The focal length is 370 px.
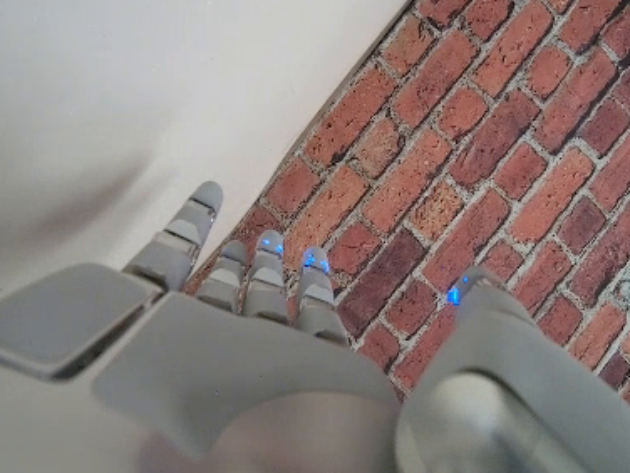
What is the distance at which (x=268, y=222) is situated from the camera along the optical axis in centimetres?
61.7

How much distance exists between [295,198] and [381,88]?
225 mm

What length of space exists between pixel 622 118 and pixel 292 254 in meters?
0.61

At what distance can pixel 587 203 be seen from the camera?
0.65 metres

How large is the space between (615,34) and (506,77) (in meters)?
0.21

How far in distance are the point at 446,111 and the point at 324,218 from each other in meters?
0.27

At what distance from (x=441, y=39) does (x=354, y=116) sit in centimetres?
19.4

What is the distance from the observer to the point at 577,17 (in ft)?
2.13

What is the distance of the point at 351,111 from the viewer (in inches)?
24.57

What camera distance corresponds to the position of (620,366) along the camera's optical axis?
25.97 inches

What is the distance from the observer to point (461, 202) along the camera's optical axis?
24.90 inches

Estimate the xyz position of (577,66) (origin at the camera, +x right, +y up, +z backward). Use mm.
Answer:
(451, 271, -648)

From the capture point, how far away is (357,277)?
0.62 metres

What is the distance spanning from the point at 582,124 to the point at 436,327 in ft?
1.34

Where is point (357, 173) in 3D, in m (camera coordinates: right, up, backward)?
(0.071, 0.098, -0.625)

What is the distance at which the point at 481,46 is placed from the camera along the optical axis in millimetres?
639

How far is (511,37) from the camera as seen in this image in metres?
0.64

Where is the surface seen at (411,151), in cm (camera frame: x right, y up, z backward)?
(16.1, 13.2, -62.9)
